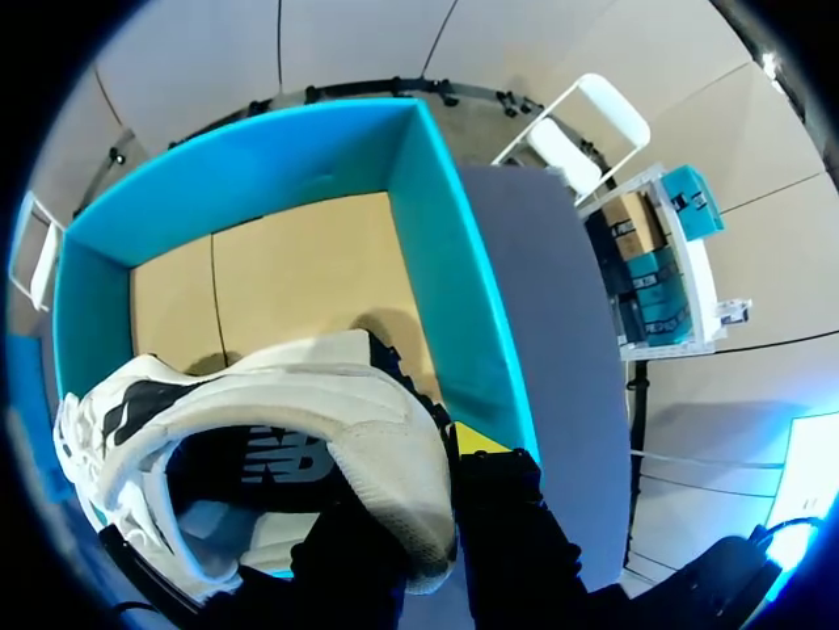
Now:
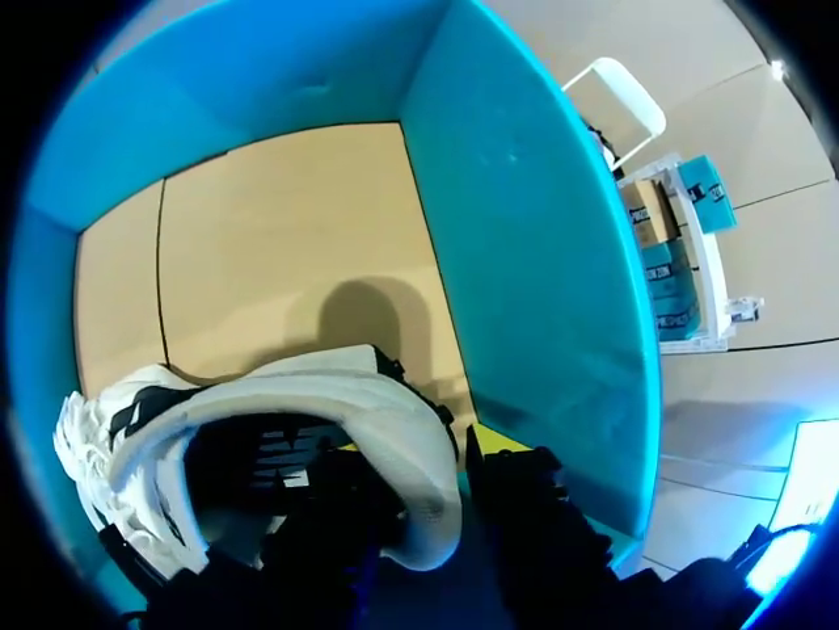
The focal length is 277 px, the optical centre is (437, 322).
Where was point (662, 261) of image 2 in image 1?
[649, 270]
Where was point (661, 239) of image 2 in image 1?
[647, 249]
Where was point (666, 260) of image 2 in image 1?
[653, 269]
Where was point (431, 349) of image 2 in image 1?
[412, 356]
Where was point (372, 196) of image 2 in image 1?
[371, 252]
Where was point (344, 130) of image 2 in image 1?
[348, 199]
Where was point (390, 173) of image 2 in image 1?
[382, 234]
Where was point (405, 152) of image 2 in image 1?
[393, 216]
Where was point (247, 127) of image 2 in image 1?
[274, 200]
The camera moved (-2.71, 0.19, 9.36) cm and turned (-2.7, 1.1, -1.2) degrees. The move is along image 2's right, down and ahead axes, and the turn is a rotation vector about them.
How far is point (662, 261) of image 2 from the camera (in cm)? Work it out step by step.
Match in image 1: (649, 270)
Lens distortion: too large to triangulate
Depth ≈ 85.2 cm
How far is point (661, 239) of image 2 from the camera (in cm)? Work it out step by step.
Match in image 1: (647, 249)
Lens distortion: too large to triangulate
Depth ≈ 82.6 cm
